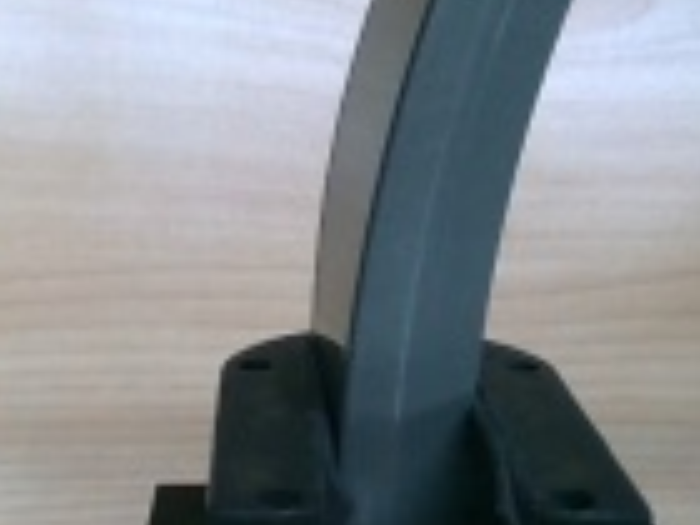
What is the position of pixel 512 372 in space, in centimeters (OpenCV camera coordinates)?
(1.5, 1.0, 10.1)

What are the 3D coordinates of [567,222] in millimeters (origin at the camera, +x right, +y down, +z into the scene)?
(73, -13, 377)

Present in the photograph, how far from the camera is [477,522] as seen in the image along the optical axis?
0.089 meters

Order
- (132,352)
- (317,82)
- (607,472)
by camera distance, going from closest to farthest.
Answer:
(607,472) → (132,352) → (317,82)

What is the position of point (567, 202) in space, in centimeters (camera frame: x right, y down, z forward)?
(7.3, -1.9, 37.8)

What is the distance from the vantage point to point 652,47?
15.46 inches

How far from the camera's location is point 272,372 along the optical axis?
0.100 meters

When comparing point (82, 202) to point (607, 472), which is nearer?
point (607, 472)

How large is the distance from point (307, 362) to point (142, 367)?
24.6cm

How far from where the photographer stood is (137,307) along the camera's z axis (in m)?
0.343

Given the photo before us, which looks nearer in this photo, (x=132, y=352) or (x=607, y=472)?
(x=607, y=472)

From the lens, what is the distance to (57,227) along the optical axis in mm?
342

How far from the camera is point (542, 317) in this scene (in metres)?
0.370

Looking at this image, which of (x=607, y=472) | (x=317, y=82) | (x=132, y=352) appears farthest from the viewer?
(x=317, y=82)

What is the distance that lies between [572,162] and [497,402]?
29.7 cm

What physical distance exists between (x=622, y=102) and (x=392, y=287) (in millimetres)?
317

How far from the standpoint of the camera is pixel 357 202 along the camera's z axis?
91 millimetres

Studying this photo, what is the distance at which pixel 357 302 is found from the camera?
89mm

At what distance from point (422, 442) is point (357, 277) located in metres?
0.015

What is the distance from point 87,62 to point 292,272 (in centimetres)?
9.4

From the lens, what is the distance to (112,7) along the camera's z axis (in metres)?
0.356
